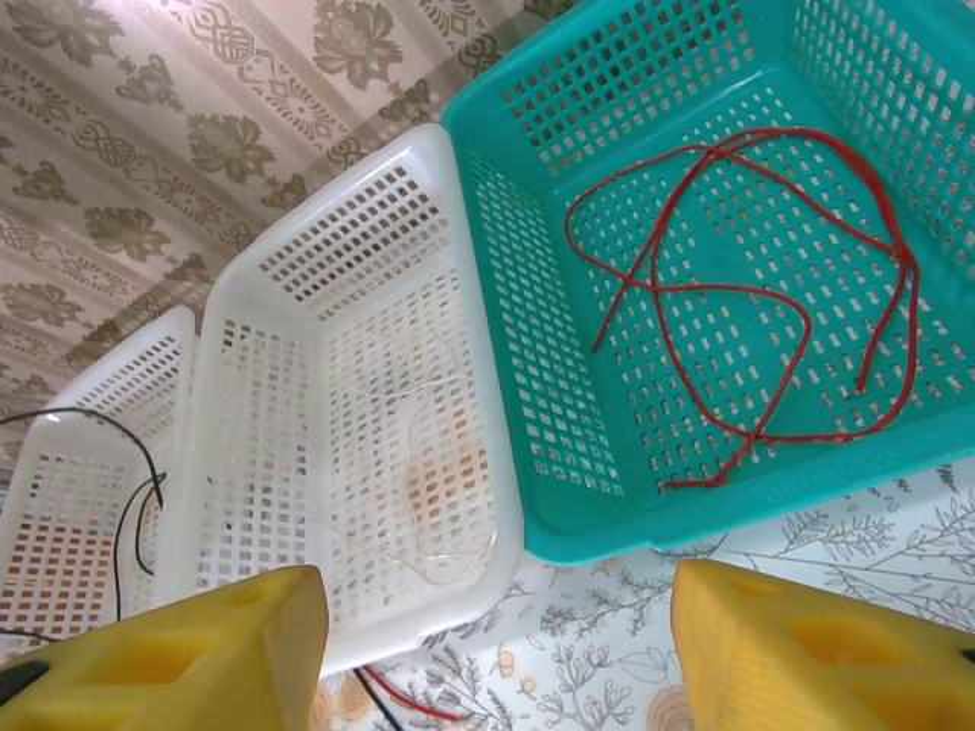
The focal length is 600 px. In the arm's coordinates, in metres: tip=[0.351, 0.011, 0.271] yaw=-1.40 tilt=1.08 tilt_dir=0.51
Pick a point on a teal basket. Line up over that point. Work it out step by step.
Teal basket: pixel (701, 518)
Spot straight below the gripper: (785, 674)
Error right in the image ~ -0.001 m
Error up in the image ~ 0.049 m
Image right, in the arm's axes = (cos(yaw), sin(yaw)) = (cos(-1.40), sin(-1.40)) = (0.170, -0.985)
Image up, in the arm's axes = (-sin(yaw), cos(yaw)) = (0.985, 0.170)
Move = error right * image right + error up * image up = -0.001 * (0.170, -0.985) + 0.049 * (0.985, 0.170) = (0.048, 0.009) m
New position = tip + move = (0.351, 0.011) + (0.048, 0.009) = (0.399, 0.020) m
Distance to move = sqrt(0.048**2 + 0.009**2) = 0.049 m
Already lined up (within 0.02 m)? 0.049 >= 0.02, so no
